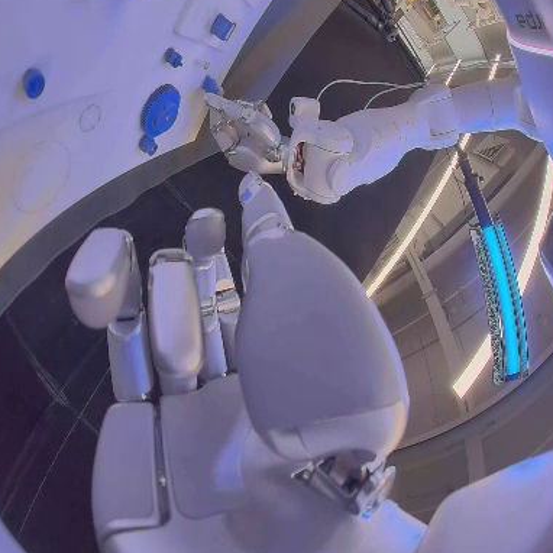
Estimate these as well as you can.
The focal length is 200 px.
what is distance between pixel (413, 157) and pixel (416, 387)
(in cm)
Approximately 245.6 cm.
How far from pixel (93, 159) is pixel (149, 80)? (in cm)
Approximately 9.3 cm.
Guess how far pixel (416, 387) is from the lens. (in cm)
Approximately 224.6 cm.
